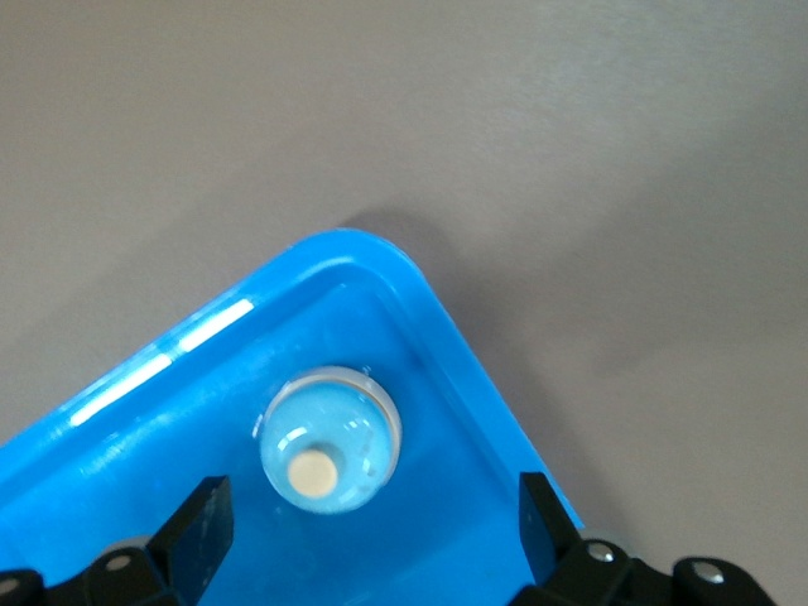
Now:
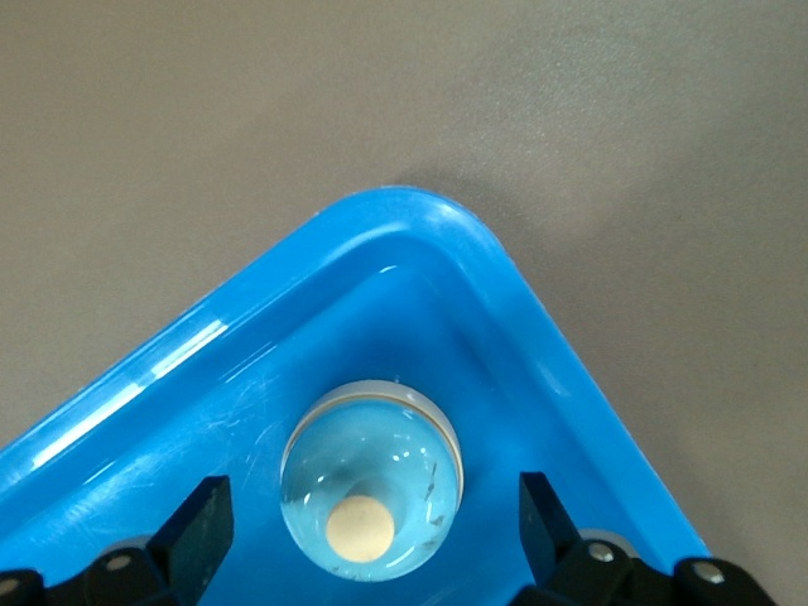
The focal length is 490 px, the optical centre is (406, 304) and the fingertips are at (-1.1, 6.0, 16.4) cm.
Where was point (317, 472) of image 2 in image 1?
[286, 434]
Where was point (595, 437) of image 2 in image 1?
[489, 421]
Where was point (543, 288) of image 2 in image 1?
[458, 302]
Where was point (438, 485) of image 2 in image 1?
[372, 446]
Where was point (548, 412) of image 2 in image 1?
[457, 401]
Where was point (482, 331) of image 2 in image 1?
[412, 336]
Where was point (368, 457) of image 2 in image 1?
[322, 424]
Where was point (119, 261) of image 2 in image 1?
[146, 266]
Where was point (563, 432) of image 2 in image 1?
[467, 415]
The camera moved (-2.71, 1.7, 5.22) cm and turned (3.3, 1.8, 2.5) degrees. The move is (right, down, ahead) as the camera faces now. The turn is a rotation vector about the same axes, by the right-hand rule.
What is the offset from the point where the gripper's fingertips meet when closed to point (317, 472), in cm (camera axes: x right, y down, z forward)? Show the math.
Same point in image 1: (286, 434)
Lens distortion: small
Without the rotation = (286, 434) rotated by (-3.3, -1.8, -2.5) degrees = (274, 472)
Parallax in x = 274 - 317 = -43 px
Pixels from centre = 274 - 406 = -132 px
Depth = (focal length · move right - pixels from centre · move ahead) / parallax = (490 · (-2.71) - (-132) · 5.22) / (-43) = (-1327.9 - (-689.04)) / (-43) = -638.86 / (-43) = 14.9 cm
Right of the camera = (x - centre x) · depth / focal length = (317 - 406) · 14.9 / 490 = -2.7 cm
Down from the camera = (y - centre y) · depth / focal length = (472 - 304) · 14.9 / 490 = 5.1 cm
Offset = (right, down, depth) - fingertips = (-2.7, 5.1, 14.9) - (-1.1, 6.0, 16.4) = (-1.6, -0.9, -1.5) cm
Between the fingers? maybe
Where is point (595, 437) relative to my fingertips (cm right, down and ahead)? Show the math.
Same point in image 1: (489, 421)
Lens distortion: small
Without the rotation = (489, 421) rotated by (-3.3, -1.8, -2.5) degrees = (480, 447)
Parallax in x = 480 - 595 = -115 px
Pixels from centre = 480 - 406 = 74 px
Depth = (focal length · move right - pixels from centre · move ahead) / parallax = (490 · (-2.71) - 74 · 5.22) / (-115) = (-1327.9 - 386.28) / (-115) = -1714.18 / (-115) = 14.9 cm
Right of the camera = (x - centre x) · depth / focal length = (595 - 406) · 14.9 / 490 = 5.7 cm
Down from the camera = (y - centre y) · depth / focal length = (437 - 304) · 14.9 / 490 = 4.0 cm
Offset = (right, down, depth) - fingertips = (5.7, 4.0, 14.9) - (-1.1, 6.0, 16.4) = (6.8, -2.0, -1.5) cm
Between the fingers? no
